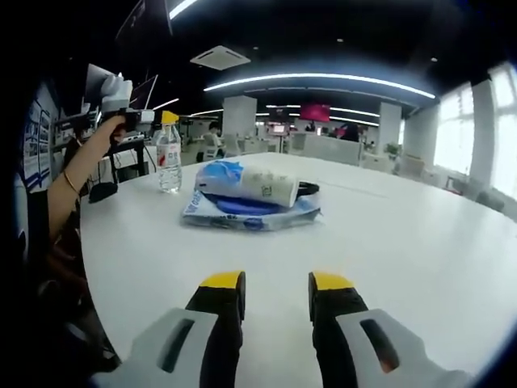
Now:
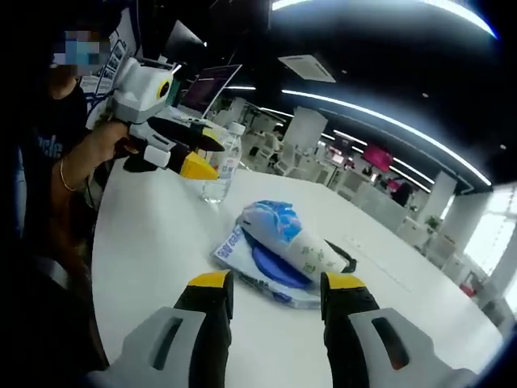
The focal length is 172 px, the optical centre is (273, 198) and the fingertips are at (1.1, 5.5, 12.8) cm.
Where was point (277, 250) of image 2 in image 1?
[235, 192]
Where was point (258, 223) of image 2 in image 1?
[211, 181]
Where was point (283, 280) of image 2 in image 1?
[250, 212]
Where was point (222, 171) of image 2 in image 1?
[169, 158]
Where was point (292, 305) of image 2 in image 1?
[266, 229]
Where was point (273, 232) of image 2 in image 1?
[225, 180]
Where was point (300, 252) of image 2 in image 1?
[253, 181]
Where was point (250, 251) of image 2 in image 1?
[214, 204]
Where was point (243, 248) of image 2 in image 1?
[206, 203]
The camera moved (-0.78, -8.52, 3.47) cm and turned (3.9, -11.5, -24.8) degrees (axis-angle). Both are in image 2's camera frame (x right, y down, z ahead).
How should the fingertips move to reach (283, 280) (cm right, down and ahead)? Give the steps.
Match in image 1: (250, 212)
Lens distortion: too large to triangulate
Depth ≈ 22.1 cm
Right of the camera ≈ 1.3 cm
Down from the camera ≈ 11.6 cm
Offset = (right, down, depth) − fingertips = (1.3, 11.6, 22.1) − (1.1, 5.5, 12.8) = (0.2, 6.1, 9.3) cm
Between the fingers? no
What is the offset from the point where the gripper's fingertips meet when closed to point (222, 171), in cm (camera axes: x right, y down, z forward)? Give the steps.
Match in image 1: (169, 158)
Lens distortion: too large to triangulate
Depth ≈ 33.2 cm
Right of the camera ≈ -10.3 cm
Down from the camera ≈ -5.4 cm
Offset = (right, down, depth) − fingertips = (-10.3, -5.4, 33.2) − (1.1, 5.5, 12.8) = (-11.4, -10.9, 20.4) cm
Between the fingers? no
